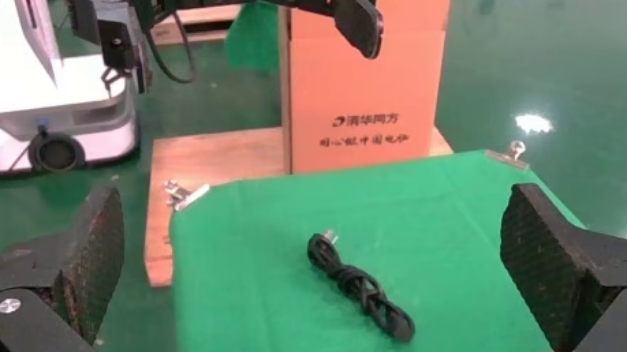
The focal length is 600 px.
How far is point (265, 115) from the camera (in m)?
2.744
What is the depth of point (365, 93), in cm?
166.2
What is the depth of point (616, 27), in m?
3.303
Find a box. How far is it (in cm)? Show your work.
Position in the image: (357, 100)
Opposite edges: (282, 60), (441, 60)
Size in the image = 441 - 282 = 159 px
Physical size ≈ 44.0 cm
Distance = focal length × physical size / size in the image = 600 × 44.0 / 159 = 166.0 cm
